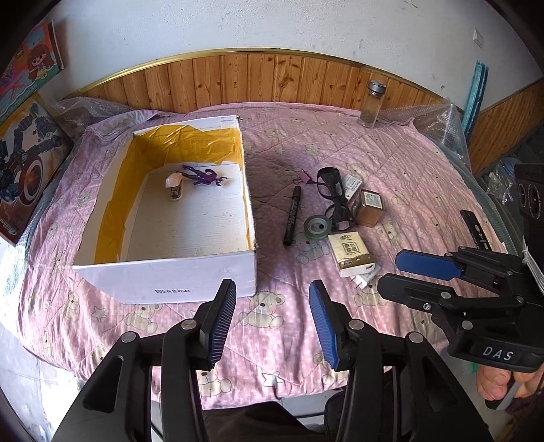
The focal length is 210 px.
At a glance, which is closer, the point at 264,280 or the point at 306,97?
the point at 264,280

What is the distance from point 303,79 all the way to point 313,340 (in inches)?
30.18

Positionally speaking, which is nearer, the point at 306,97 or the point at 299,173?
the point at 299,173

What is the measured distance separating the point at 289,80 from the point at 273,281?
26.49 inches

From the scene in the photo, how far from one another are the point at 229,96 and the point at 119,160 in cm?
50.0

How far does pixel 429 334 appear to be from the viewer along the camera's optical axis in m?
0.245

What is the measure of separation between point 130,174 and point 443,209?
2.462ft

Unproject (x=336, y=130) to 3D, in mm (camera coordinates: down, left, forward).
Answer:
(-320, -206, 594)

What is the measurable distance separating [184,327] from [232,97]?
761 millimetres

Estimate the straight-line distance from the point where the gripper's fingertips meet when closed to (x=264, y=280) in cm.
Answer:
17.4

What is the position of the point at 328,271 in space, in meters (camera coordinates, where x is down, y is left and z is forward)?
(0.063, -0.089, 0.313)

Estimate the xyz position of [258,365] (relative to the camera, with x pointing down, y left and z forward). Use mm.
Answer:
(172, 18, 226)

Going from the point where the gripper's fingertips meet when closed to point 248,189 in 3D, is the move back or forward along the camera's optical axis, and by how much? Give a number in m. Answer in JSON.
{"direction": "forward", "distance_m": 0.100}

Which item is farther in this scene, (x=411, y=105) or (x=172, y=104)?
(x=411, y=105)

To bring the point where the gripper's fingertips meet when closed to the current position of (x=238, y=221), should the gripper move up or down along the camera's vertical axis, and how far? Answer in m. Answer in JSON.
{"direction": "up", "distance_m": 0.051}

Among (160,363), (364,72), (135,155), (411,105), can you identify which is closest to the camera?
(160,363)

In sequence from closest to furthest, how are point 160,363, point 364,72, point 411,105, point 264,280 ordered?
1. point 160,363
2. point 264,280
3. point 364,72
4. point 411,105

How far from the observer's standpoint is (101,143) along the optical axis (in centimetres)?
49.2

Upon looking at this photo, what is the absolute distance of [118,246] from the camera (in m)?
0.275

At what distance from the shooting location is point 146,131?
33.1cm

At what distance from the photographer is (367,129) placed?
63.5cm

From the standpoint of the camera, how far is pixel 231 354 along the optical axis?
233mm

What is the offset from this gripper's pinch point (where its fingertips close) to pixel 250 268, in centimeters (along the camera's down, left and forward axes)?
(0.4, 2.2, 8.0)

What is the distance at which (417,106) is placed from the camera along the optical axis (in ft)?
2.143

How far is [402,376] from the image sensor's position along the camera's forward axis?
0.169 feet

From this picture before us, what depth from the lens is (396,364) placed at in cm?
5.9

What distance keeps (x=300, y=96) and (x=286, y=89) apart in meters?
0.061
